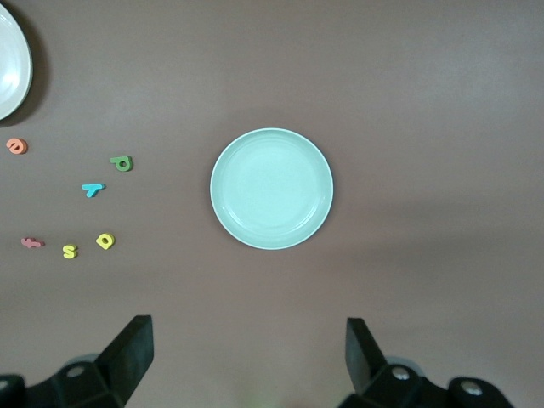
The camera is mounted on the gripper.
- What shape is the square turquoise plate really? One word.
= Round
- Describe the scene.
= A turquoise plate lies near the middle of a plain grey-brown surface, with several small colourful letter-shaped pieces to its left. Part of a white round dish shows at the top left edge. Two black gripper fingers reach in from the bottom.
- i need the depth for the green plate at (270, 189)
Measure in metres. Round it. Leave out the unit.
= 0.55
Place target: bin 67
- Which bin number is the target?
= The target is bin 67.
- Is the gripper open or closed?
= The gripper is open.
